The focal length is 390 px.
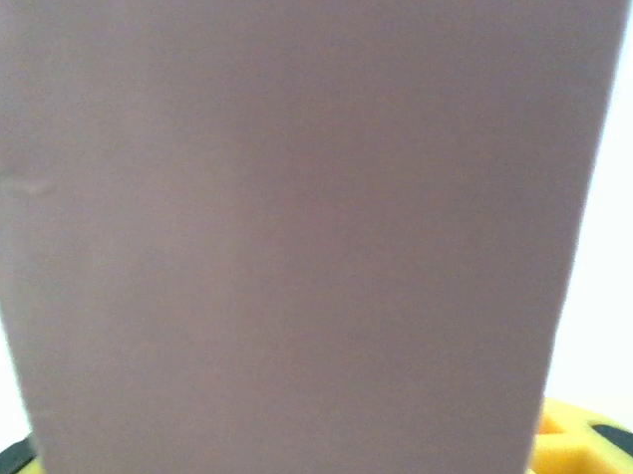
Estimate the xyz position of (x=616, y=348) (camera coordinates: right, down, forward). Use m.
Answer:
(0.291, 0.108, 0.372)

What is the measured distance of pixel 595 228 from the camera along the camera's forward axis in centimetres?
36.2

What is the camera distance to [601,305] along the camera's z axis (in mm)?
374

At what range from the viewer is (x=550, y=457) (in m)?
0.060

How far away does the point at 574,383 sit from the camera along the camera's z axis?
0.408 metres

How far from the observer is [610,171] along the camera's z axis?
13.50 inches

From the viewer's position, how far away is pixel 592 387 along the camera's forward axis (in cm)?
39.6

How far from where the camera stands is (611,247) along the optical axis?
1.160 ft

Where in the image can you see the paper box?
[297,228]

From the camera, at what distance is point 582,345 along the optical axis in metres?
0.395

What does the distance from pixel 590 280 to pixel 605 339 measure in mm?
60

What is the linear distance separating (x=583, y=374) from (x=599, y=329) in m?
0.056

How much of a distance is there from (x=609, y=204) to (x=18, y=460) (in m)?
0.431

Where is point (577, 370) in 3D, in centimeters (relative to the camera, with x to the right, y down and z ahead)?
(27.4, 14.1, 40.4)
